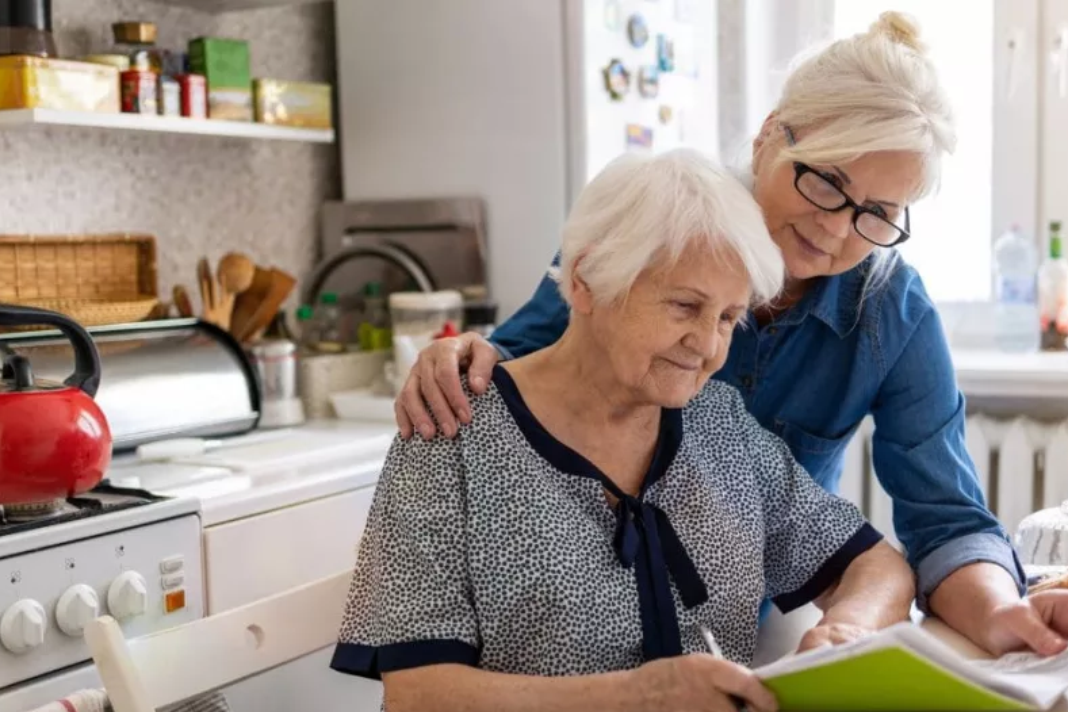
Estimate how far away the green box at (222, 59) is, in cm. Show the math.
Edges: (187, 62), (250, 62)
Actual span: about 12.3 cm
Span in the image = 250 - 187 = 63 px
Focal length: about 1340 px
Depth = focal length * actual span / span in the image = 1340 * 12.3 / 63 = 261.6 cm
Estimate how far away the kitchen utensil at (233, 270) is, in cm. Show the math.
Edges: (235, 251), (235, 293)
Actual span: about 8.5 cm
Span in the image = 293 - 251 = 42 px
Depth = focal length * actual span / span in the image = 1340 * 8.5 / 42 = 271.2 cm
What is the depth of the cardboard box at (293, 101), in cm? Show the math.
Edges: (253, 101), (333, 108)
Actual span: about 16.6 cm
Span in the image = sqrt((333 - 253)^2 + (108 - 101)^2) = 80 px
Depth = focal length * actual span / span in the image = 1340 * 16.6 / 80 = 278.1 cm
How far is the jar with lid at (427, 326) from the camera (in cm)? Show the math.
Edges: (398, 292), (398, 386)
Actual span: about 19.7 cm
Span in the image = 386 - 292 = 94 px
Depth = focal length * actual span / span in the image = 1340 * 19.7 / 94 = 280.8 cm
